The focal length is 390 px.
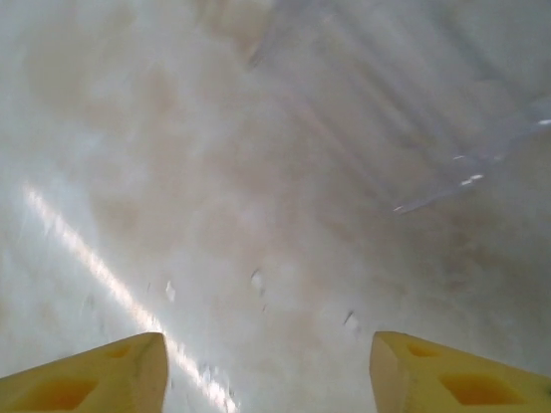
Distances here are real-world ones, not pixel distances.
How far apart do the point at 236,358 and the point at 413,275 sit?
9.8 cm

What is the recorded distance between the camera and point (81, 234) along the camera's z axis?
0.642ft

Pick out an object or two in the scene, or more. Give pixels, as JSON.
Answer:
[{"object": "clear plastic box", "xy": [426, 90]}]

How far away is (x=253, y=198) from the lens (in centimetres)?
19.5

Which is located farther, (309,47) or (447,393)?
(309,47)

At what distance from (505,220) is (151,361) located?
18.1 cm

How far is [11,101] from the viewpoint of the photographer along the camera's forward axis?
0.194m

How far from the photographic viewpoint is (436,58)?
0.630 ft

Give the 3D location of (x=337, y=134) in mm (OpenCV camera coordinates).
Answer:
(30, -35, 194)

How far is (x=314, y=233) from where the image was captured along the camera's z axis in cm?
19.5

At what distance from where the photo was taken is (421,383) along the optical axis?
0.219ft

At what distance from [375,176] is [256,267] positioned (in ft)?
0.242

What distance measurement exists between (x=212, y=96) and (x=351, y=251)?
0.103 m

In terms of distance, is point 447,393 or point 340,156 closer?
point 447,393

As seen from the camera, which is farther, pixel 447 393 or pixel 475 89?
pixel 475 89

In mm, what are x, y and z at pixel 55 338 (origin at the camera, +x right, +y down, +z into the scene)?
(-113, 68, 198)

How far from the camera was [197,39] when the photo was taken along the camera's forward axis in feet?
0.631

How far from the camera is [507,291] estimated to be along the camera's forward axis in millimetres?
196
